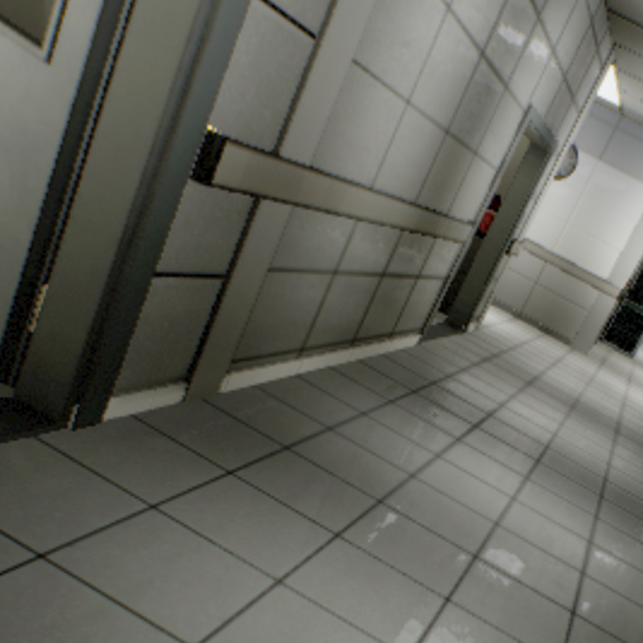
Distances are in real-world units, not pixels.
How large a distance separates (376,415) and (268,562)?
2060 millimetres

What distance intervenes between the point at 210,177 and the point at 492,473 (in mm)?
2432

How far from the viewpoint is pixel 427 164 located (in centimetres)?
504

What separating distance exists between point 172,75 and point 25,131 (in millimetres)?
661

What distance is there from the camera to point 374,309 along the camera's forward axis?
547cm

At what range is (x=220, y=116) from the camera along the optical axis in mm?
2987

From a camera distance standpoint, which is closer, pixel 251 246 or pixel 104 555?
pixel 104 555

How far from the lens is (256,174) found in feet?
10.7

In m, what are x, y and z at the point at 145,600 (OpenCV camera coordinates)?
(-0.48, 0.79, 2.20)

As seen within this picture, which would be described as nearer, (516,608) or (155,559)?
(155,559)

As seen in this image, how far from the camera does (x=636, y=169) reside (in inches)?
445

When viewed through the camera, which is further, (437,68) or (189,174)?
(437,68)

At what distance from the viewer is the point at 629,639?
3.05 metres

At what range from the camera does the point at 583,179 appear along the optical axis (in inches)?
457

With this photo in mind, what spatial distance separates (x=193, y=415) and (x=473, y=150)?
3181 millimetres

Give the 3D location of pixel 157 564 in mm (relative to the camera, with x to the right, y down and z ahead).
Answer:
(-483, 747, 2381)

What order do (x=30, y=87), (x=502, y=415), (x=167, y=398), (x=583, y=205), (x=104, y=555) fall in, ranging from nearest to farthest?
(x=104, y=555) < (x=30, y=87) < (x=167, y=398) < (x=502, y=415) < (x=583, y=205)

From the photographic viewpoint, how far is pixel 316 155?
3716 millimetres

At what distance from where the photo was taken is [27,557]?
87.0 inches

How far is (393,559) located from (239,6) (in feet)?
6.48

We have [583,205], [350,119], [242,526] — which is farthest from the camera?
[583,205]

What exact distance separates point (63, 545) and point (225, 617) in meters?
0.50

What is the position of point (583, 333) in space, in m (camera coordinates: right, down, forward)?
(4.10, 0.18, 11.64)
